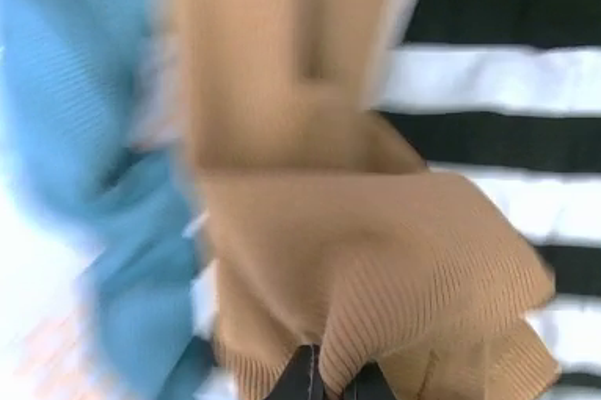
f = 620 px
If the blue garment at (79, 151) were dragged vertically to the bottom of the photo, would the bottom-left quarter contain it? Return JSON. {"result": "yes"}
For someone looking through this camera's viewfinder, is the black-and-white striped garment at (597, 104) on their right or left? Return JSON. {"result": "right"}
